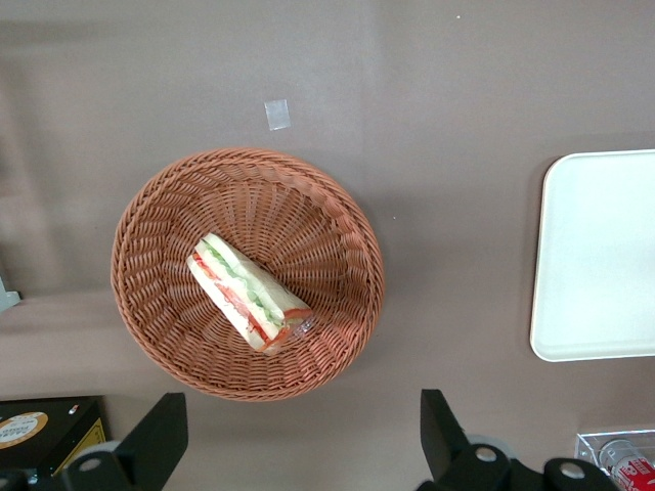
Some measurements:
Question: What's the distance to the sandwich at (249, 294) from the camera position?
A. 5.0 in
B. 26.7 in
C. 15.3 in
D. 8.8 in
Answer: C

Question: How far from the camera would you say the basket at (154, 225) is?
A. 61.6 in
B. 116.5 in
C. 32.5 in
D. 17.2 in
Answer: D

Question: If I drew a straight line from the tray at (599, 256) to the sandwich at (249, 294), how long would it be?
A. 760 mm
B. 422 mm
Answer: B

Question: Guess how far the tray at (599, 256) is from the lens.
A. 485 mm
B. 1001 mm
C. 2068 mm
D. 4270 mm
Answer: A

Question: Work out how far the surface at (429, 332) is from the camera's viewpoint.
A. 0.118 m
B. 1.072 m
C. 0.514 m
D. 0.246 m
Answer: C

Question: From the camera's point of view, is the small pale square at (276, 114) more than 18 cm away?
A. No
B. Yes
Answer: B

